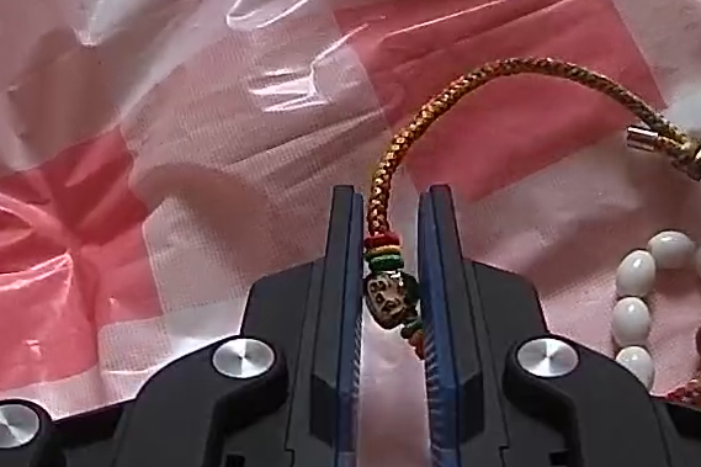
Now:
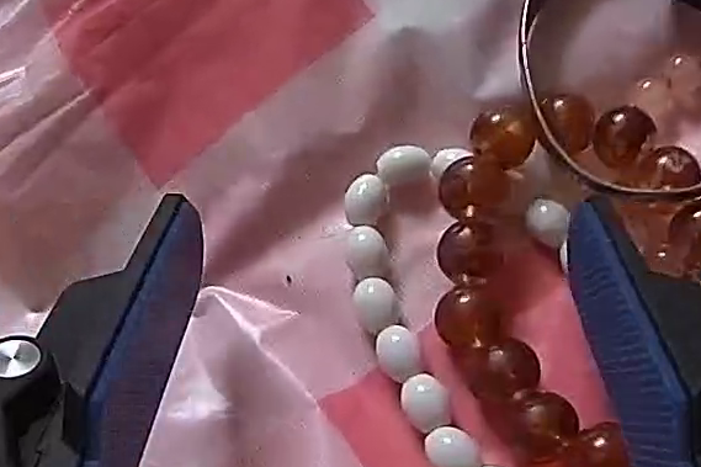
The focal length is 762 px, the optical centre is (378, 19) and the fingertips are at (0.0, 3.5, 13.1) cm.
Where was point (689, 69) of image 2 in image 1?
out of view
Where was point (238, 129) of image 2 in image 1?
[526, 183]
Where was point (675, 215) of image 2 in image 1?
out of view
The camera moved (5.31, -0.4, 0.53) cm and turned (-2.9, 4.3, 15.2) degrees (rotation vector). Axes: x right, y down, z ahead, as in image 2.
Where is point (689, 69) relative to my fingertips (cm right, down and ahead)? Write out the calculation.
Match in image 1: out of view, so can't triangulate
Estimated depth ≈ 14.4 cm
Right of the camera ≈ 6.3 cm
Down from the camera ≈ 1.0 cm
Offset = (right, down, depth) - fingertips = (6.3, 1.0, 14.4) - (0.0, 3.5, 13.1) = (6.3, -2.5, 1.3) cm
If I closed now, would that point be between the fingertips? no
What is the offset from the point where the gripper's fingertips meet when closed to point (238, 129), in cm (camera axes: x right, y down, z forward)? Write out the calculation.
Match in image 1: (526, 183)
Lens distortion: small
With the camera's turn undone = (526, 183) rotated by (2.9, -4.3, -15.2) degrees = (499, 106)
Shift in x = 499 - 238 = 261 px
Pixels from centre = 499 - 378 = 121 px
Depth = (focal length × move right - pixels from centre × move ahead) / shift = (762 × 5.31 - 121 × 0.53) / 261 = (4046.22 - 64.13) / 261 = 3982.09 / 261 = 15.3 cm
Right of the camera = (x - centre x) × depth / focal length = (238 - 378) × 15.3 / 762 = -2.8 cm
Down from the camera = (y - centre y) × depth / focal length = (129 - 19) × 15.3 / 762 = 2.2 cm
Offset = (right, down, depth) - fingertips = (-2.8, 2.2, 15.3) - (0.0, 3.5, 13.1) = (-2.8, -1.3, 2.2) cm
If I closed now, would that point be between the fingertips? no
